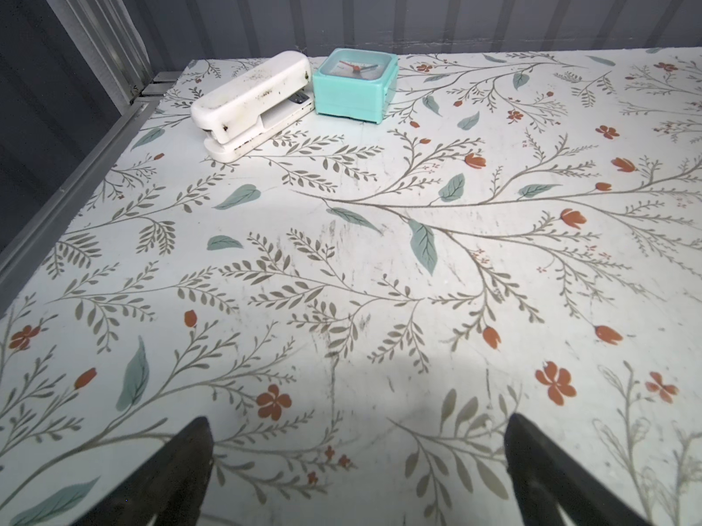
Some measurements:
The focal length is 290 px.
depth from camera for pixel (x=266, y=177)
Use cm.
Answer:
About 21.9 cm.
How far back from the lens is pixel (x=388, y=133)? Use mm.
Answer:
About 243 mm.
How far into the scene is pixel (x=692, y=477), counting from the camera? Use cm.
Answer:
About 11.0 cm.
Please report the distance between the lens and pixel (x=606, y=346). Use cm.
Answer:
About 13.9 cm.
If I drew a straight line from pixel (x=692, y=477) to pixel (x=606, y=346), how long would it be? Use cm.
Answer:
About 4.9 cm.
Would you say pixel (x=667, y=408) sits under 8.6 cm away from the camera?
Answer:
No.
